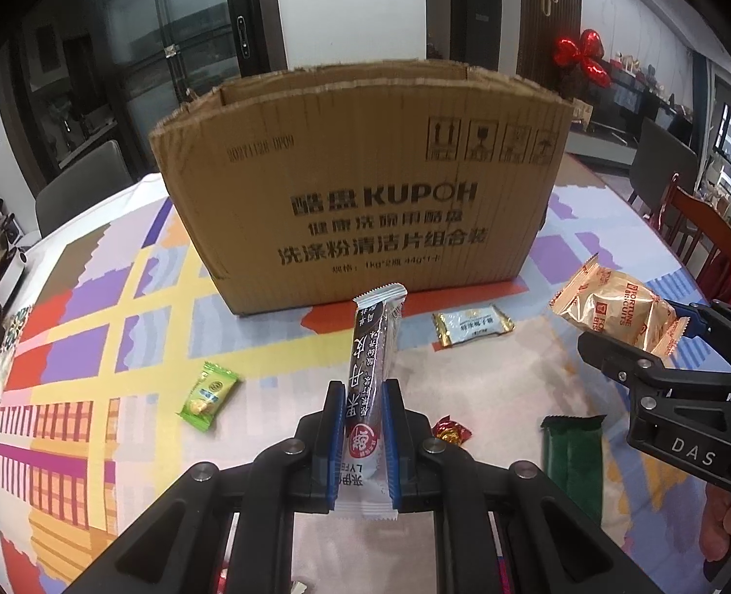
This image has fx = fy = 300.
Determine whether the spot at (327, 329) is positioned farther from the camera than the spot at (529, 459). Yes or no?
Yes.

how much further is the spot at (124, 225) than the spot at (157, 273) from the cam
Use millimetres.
90

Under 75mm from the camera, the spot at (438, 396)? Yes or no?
No.

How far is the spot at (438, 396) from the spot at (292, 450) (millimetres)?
122

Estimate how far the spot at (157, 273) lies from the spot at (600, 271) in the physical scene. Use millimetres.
394

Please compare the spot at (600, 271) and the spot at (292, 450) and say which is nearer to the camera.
spot at (292, 450)

